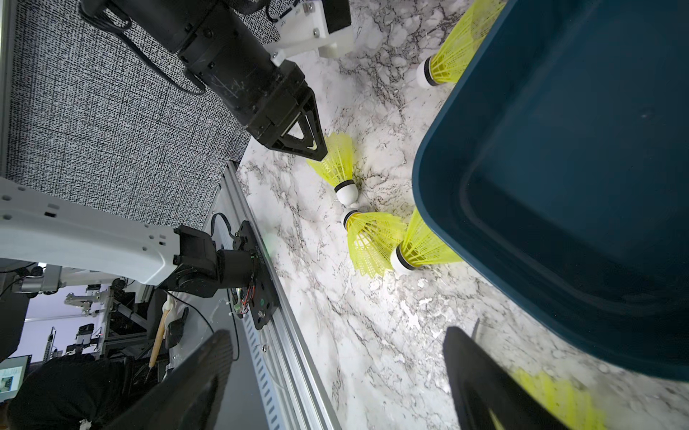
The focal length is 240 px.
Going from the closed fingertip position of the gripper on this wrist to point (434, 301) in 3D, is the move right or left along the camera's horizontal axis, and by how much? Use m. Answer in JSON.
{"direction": "right", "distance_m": 0.089}

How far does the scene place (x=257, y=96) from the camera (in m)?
0.198

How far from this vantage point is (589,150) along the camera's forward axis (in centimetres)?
16.1

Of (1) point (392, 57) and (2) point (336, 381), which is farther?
(1) point (392, 57)

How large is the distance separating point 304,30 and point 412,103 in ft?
0.435

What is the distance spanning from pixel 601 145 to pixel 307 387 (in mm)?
367

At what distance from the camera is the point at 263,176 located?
50.3 centimetres

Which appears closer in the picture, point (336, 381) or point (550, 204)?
point (550, 204)

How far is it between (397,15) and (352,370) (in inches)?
16.08

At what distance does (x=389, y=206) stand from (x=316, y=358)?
20.7cm

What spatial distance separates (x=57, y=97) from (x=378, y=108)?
0.585 meters

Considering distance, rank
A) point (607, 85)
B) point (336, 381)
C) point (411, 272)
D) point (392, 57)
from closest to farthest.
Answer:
point (607, 85) → point (411, 272) → point (336, 381) → point (392, 57)

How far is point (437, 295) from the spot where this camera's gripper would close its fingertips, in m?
0.156

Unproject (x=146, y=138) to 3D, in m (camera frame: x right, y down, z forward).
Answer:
(-0.429, -0.148, 0.546)

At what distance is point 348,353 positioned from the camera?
0.277 metres

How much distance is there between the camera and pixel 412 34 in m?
0.287

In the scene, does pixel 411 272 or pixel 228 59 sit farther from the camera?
pixel 411 272

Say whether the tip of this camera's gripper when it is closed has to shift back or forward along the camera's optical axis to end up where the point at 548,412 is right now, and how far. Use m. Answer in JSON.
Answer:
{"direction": "back", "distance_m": 0.036}

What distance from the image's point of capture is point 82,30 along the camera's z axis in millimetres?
411

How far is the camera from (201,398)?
0.260ft

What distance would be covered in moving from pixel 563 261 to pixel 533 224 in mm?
28

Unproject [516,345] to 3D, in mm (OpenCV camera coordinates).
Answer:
(131, 92, 174)

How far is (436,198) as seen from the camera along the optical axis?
0.181 metres

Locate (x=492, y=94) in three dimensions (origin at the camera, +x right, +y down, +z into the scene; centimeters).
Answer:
(11.7, -8.0, 18.0)

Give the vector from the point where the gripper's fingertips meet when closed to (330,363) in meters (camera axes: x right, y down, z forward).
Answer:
(-0.007, 0.126, 0.199)

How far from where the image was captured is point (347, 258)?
0.992ft

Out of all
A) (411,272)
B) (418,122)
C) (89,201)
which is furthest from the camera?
(89,201)
